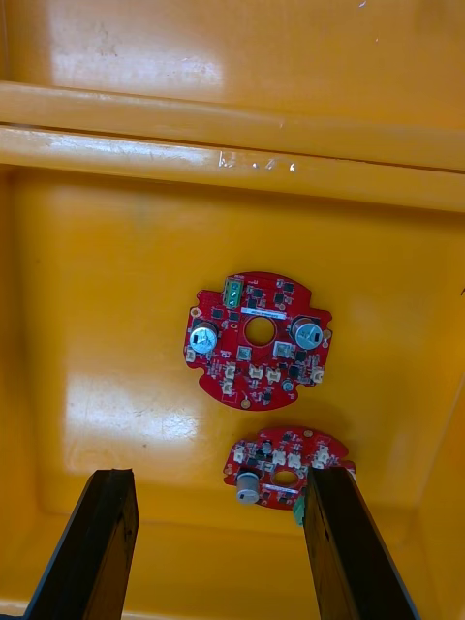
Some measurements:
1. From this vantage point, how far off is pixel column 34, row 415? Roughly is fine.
11 inches.
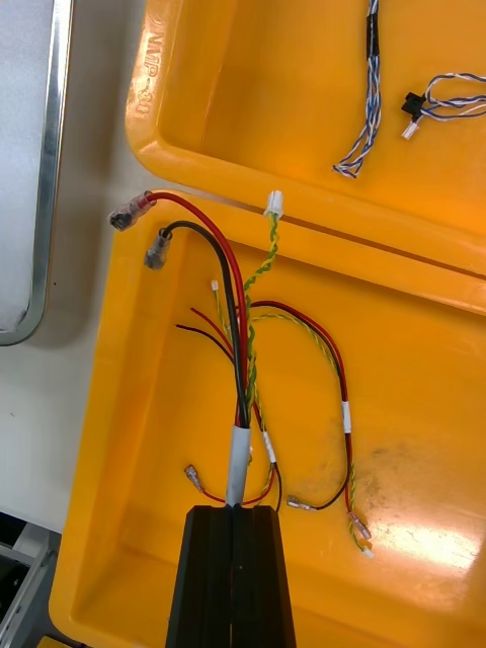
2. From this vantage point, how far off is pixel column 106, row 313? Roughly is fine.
8 inches.
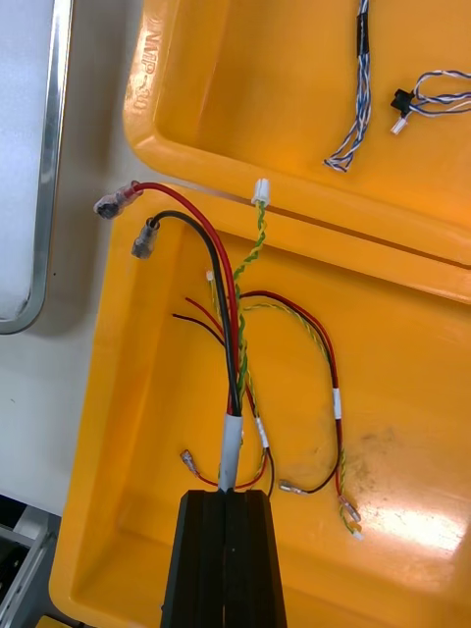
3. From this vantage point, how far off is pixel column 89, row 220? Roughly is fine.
10 inches.
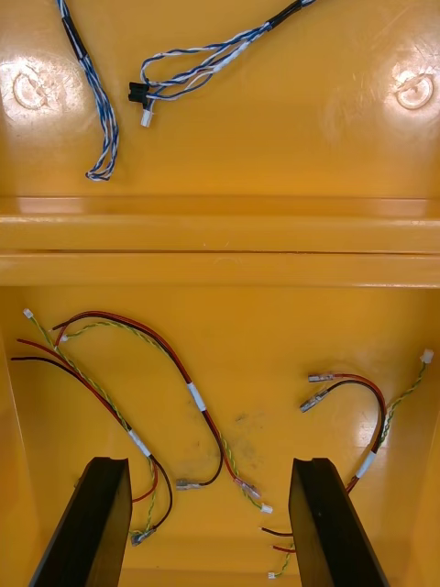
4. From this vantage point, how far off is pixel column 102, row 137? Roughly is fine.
8 inches.
